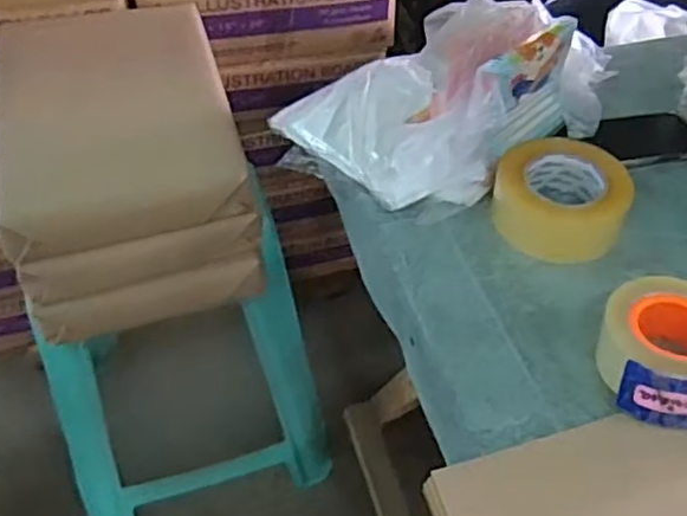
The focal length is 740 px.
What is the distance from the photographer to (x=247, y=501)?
140.8 cm

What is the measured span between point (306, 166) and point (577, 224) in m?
0.306

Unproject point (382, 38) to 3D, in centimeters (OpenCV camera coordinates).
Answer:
(7.2, -38.7, 128.4)

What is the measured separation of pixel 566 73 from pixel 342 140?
0.269 meters

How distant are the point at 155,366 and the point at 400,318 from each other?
695 millimetres

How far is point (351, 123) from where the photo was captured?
0.812 metres

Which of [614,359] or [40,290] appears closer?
[614,359]

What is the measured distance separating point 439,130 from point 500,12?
147 millimetres

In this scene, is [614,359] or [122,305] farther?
[122,305]

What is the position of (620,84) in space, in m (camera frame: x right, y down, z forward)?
(0.365, -0.228, 0.926)

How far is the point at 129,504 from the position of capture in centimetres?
134.5

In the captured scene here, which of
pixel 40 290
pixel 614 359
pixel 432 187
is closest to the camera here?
pixel 614 359

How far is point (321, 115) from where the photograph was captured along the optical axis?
2.743 feet

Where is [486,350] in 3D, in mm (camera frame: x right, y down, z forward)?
(123, 78, 628)

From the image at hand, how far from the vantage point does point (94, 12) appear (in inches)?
43.95

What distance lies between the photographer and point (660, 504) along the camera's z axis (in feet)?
1.882

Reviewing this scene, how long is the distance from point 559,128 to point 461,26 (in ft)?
0.567

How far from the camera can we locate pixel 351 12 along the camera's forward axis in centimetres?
122.4

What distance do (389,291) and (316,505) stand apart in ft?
2.676

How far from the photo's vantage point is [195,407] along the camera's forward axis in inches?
52.14

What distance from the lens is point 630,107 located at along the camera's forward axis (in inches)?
35.84

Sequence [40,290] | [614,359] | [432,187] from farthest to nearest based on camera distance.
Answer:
[40,290], [432,187], [614,359]
